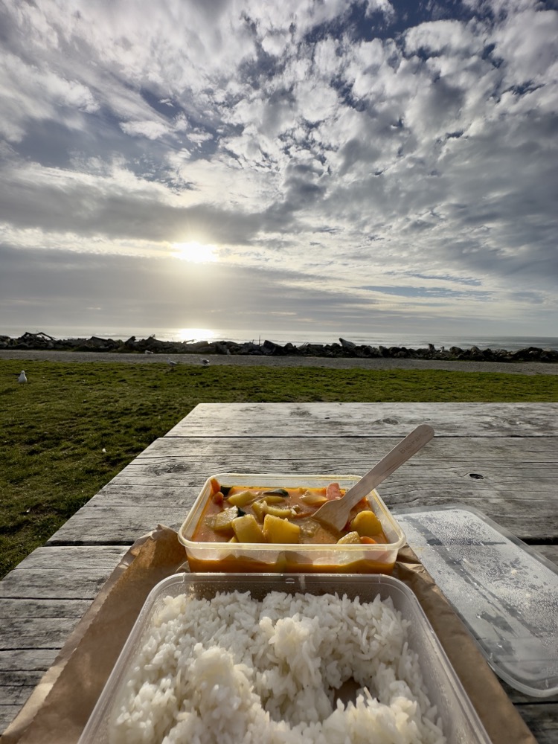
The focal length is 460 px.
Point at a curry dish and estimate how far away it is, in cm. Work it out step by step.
Position in the image: (281, 517)
Opposite edges: (204, 512), (381, 524)
Size in the image = √((381 − 204)² + (524 − 512)²) = 177 px
True size ≈ 14.7 cm
Distance from the camera = focal length × true size ÷ size in the image = 460 × 14.7 ÷ 177 = 38.2 cm
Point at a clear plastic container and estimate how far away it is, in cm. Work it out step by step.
Position in the image: (283, 550)
Opposite edges: (178, 533), (404, 542)
Size in the image = √((404 − 178)² + (542 − 533)²) = 226 px
True size ≈ 16.2 cm
Distance from the camera = focal length × true size ÷ size in the image = 460 × 16.2 ÷ 226 = 33.0 cm
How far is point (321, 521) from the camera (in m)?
0.39
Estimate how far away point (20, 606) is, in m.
0.32
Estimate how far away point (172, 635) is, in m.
0.27
